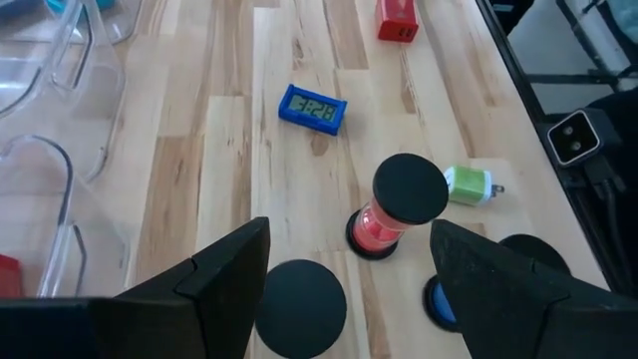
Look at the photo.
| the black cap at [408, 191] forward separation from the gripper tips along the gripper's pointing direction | 84 mm |
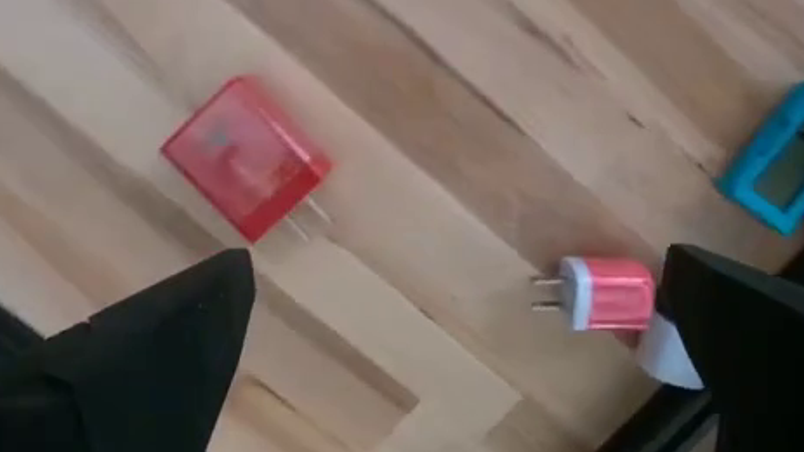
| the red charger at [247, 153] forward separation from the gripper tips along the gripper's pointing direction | 120 mm |
